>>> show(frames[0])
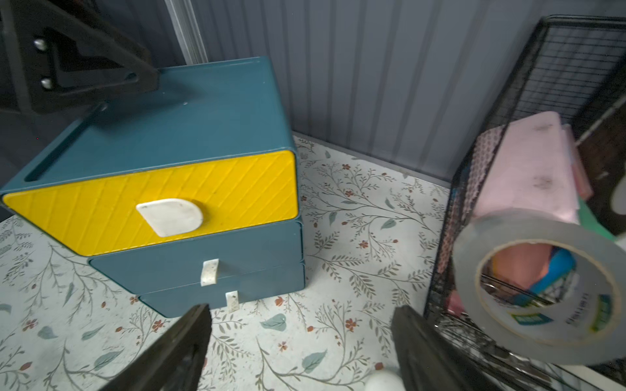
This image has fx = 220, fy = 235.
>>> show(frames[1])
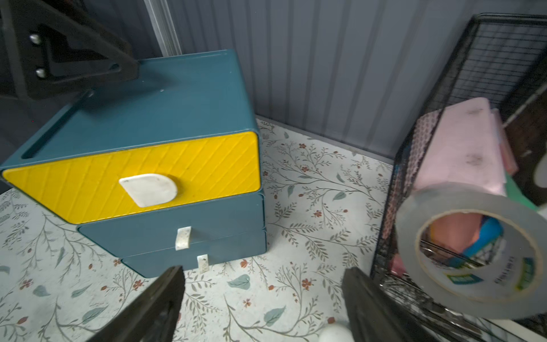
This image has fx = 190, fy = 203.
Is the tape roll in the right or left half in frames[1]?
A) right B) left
A
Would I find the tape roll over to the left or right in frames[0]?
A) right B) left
A
